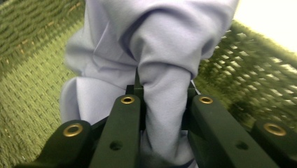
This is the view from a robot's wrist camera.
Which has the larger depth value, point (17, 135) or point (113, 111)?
point (17, 135)
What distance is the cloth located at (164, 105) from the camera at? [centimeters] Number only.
7.7
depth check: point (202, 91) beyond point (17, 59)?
no
